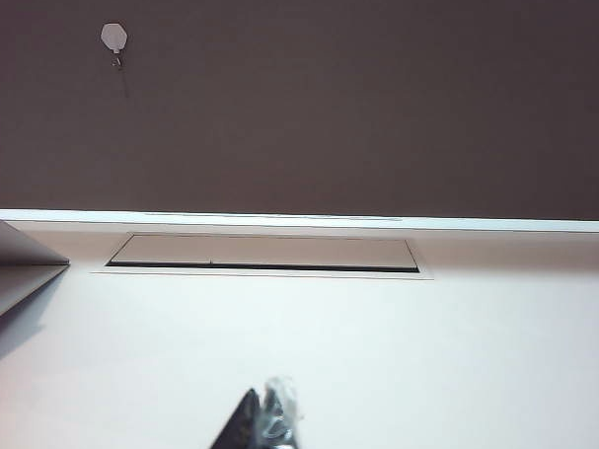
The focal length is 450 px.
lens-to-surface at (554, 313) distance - 45.5 centimeters
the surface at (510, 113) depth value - 57.7 centimeters
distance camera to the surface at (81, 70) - 56.5 centimeters
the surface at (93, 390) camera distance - 34.7 centimeters
